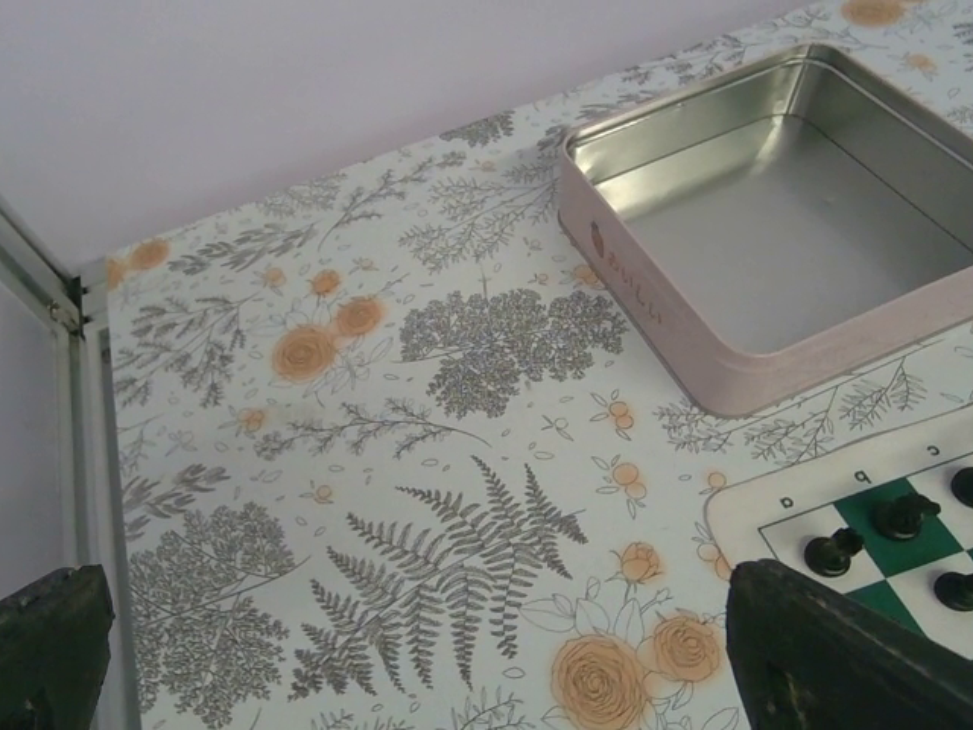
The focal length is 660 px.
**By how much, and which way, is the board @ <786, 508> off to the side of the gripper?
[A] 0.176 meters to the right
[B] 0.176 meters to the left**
[A] 0.176 meters to the right

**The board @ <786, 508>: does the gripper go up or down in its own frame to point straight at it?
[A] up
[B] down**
[B] down

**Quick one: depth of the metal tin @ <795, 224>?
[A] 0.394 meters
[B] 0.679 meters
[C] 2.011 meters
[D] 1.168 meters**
[A] 0.394 meters

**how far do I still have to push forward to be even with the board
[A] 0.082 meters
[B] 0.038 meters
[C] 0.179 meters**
[C] 0.179 meters

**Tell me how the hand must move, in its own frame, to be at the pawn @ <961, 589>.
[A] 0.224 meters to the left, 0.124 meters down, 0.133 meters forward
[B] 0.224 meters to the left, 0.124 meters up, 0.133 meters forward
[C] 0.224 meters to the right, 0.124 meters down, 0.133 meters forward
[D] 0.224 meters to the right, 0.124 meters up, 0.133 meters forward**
[C] 0.224 meters to the right, 0.124 meters down, 0.133 meters forward

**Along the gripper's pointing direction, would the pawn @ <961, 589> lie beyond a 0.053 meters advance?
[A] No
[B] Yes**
[B] Yes

